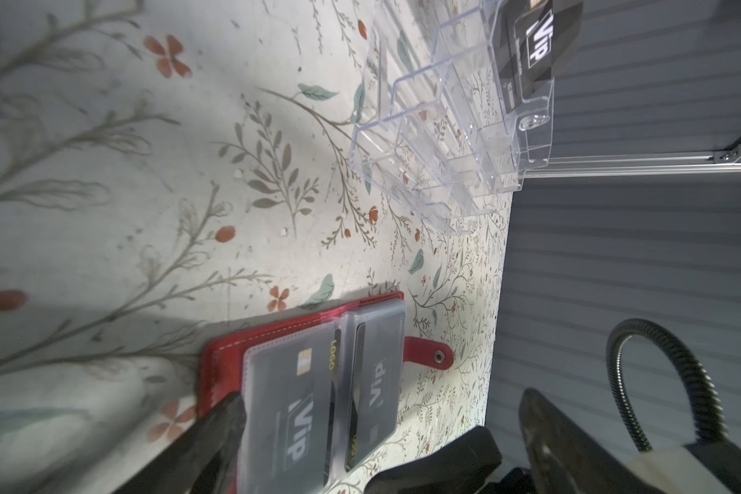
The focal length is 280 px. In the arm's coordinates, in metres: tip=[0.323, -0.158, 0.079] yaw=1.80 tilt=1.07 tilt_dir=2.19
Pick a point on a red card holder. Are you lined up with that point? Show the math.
Red card holder: at (224, 355)
Where the gripper would land if it went straight down: (281, 363)
Gap right in the image ≈ -0.020 m
Gap up in the image ≈ 0.011 m
Image right, in the arm's axes = (cos(yaw), sin(yaw)) = (cos(1.80), sin(1.80)) = (-0.227, 0.974)
Image up, in the arm's axes = (-sin(yaw), cos(yaw)) = (-0.974, -0.227)
Move = gap right × image right + gap up × image up = -0.020 × (-0.227, 0.974) + 0.011 × (-0.974, -0.227) = (-0.006, -0.022) m
New position = tip + move = (0.323, -0.158) + (-0.006, -0.022) = (0.317, -0.180) m
Distance to move = √((-0.006)² + (-0.022)²) = 0.023 m
Lined up (within 0.02 m)? 0.023 ≥ 0.02, so no
